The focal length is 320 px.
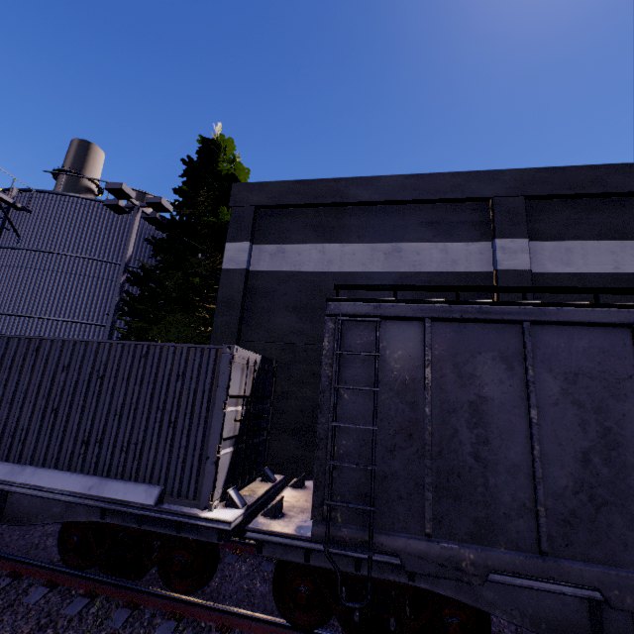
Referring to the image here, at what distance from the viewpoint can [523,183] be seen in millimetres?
10047

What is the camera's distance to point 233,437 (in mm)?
5840

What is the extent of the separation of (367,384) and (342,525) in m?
1.91

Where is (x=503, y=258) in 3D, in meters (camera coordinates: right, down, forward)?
(5.68, -1.79, 9.64)

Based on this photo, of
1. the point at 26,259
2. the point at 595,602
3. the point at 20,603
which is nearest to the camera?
the point at 595,602

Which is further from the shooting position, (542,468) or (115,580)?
(115,580)

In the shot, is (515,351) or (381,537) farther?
(515,351)

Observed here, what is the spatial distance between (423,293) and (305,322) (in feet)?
12.7

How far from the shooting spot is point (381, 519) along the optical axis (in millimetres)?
4254

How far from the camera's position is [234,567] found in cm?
621

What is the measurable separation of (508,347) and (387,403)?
1.89 meters

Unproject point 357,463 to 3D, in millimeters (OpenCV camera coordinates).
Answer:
(550, 2002, 4344)

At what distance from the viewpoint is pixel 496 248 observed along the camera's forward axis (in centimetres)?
976

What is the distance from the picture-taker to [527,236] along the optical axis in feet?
31.8

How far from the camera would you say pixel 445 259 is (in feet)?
33.4

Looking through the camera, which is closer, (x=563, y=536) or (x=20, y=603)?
(x=563, y=536)

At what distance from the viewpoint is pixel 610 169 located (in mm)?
9672

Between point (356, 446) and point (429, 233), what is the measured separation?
816 centimetres

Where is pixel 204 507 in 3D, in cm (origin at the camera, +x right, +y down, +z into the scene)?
(-179, 303, 504)

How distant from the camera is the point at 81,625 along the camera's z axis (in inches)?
179

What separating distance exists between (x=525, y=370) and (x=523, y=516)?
72.0 inches

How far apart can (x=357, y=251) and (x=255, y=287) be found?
12.3ft

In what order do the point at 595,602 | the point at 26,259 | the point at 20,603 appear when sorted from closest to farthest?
the point at 595,602 < the point at 20,603 < the point at 26,259
